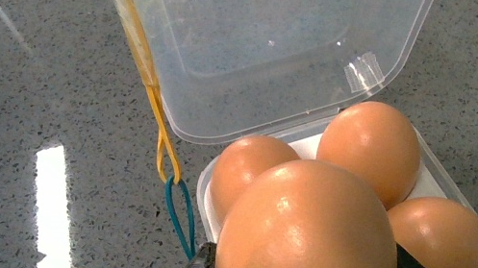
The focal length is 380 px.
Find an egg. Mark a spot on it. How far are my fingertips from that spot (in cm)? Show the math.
Where the fingertips would meet: pixel (289, 255), depth ~ 10.0 cm
Egg: pixel (307, 250), depth ~ 7.4 cm
Forward = object depth - fingertip depth = 7.4 - 10.0 = -2.6 cm
Right of the fingertips ~ 0.1 cm
Down from the fingertips ~ -0.7 cm
Total distance = sqrt(forward**2 + right**2 + down**2) = sqrt((-2.6)**2 + 0.1**2 + (-0.7)**2) = 2.7 cm
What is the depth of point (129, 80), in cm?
25.4
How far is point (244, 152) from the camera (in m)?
0.139
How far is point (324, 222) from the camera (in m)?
0.075
